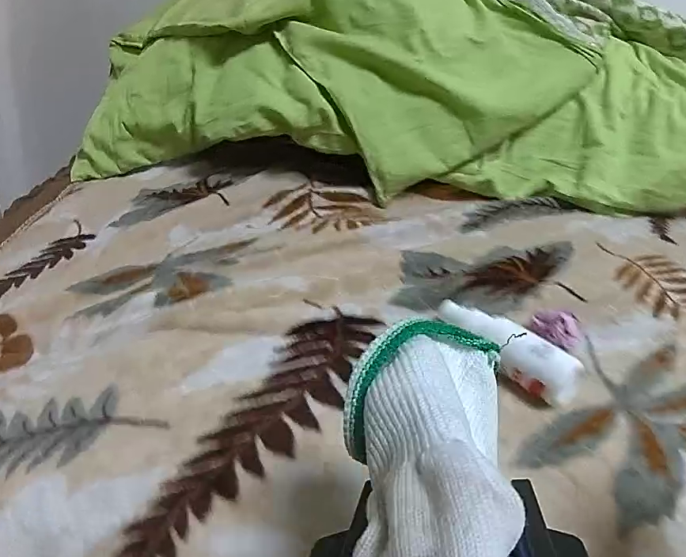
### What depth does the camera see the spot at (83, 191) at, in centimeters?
57.5 cm

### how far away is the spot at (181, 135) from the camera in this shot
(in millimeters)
559 mm

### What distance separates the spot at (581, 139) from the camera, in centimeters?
53.7 cm

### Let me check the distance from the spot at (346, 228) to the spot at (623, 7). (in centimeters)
60.5 cm

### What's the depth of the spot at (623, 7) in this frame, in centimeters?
60.5 cm

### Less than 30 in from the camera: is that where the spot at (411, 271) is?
yes

